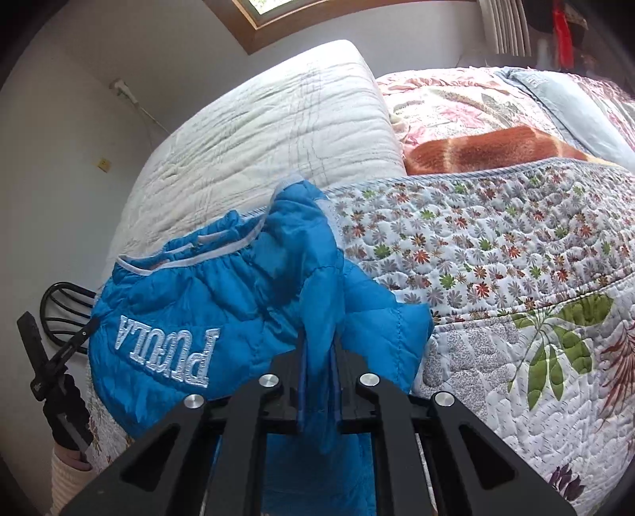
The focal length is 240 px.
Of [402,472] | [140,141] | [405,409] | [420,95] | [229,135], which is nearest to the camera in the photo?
[402,472]

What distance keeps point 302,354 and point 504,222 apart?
22.4cm

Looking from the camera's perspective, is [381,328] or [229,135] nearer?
[381,328]

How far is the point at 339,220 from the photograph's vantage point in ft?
0.773

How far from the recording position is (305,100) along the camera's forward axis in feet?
1.258

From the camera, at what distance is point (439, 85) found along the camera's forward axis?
2.096ft

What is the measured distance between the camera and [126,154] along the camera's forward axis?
1.164 meters

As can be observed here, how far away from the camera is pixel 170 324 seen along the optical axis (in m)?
0.224

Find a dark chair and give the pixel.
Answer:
(63, 309)

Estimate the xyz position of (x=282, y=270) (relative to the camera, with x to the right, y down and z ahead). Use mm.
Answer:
(-25, 0, 174)

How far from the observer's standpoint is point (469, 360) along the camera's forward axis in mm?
148

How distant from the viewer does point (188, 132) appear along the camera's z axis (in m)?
0.658

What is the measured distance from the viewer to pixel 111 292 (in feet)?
0.958

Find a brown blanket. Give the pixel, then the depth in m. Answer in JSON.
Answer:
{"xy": [484, 148], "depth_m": 0.223}

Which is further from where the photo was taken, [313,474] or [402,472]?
[313,474]

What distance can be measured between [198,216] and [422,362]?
386 mm

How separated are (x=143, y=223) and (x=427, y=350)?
2.230 ft

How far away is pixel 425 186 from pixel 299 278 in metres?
0.165

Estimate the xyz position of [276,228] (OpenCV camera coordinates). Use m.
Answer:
(-0.032, -0.033, 0.187)
